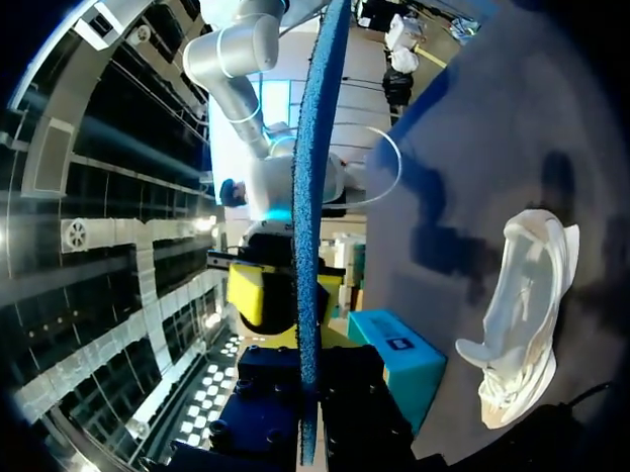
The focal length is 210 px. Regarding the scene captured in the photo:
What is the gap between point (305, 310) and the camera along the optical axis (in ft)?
0.208

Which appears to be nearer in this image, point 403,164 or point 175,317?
point 403,164

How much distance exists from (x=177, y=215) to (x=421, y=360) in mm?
6803

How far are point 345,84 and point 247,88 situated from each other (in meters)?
2.096

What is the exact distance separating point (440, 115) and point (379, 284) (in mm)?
622

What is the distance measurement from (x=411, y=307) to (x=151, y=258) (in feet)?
19.690

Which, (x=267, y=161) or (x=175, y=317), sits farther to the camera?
(x=175, y=317)

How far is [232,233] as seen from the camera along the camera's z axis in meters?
2.219

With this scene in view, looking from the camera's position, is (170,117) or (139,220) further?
(170,117)

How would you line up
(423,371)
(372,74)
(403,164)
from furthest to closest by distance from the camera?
(372,74) → (403,164) → (423,371)

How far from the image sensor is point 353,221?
222.8cm

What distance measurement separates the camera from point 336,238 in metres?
2.046

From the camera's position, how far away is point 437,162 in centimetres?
42.3

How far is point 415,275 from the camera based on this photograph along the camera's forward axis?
0.528 meters

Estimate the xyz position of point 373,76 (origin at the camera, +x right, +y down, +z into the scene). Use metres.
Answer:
(0.692, -1.881, 1.928)

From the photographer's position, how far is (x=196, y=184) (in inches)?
248.33

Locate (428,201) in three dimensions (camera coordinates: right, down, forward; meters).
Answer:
(0.280, -0.087, 0.473)

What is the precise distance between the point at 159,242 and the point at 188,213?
1.559 meters

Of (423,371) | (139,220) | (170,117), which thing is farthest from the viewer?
(170,117)

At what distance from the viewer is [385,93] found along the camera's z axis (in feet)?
6.260

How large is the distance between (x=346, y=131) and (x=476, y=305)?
214.6cm

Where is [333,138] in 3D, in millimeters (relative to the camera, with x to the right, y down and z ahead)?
(191, -1009, 2060)

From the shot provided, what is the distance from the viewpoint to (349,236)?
197.2 centimetres
